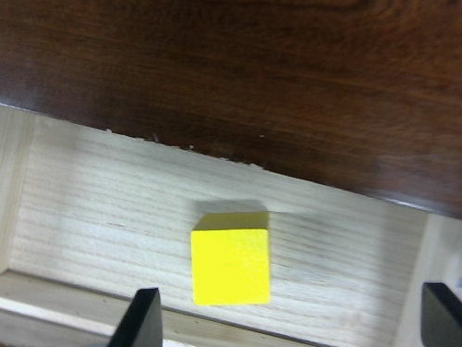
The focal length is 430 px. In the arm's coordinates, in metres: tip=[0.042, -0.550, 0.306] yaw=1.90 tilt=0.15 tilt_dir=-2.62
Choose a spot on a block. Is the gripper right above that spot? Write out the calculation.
Block: pixel (230, 257)
Where the gripper would land: (280, 226)
Error right in the picture ~ -0.033 m
Error up in the picture ~ -0.012 m
Picture right, in the arm's axes = (cos(yaw), sin(yaw)) = (cos(1.90), sin(1.90)) = (-0.323, 0.946)
Picture up, in the arm's axes = (-sin(yaw), cos(yaw)) = (-0.946, -0.323)
Move = error right * picture right + error up * picture up = -0.033 * (-0.323, 0.946) + (-0.012) * (-0.946, -0.323) = (0.022, -0.027) m
Target = tip + move = (0.042, -0.550) + (0.022, -0.027) = (0.064, -0.577) m
Length of the move = sqrt(0.022**2 + (-0.027)**2) = 0.035 m
Lined up (within 0.02 m)? 0.035 >= 0.02, so no
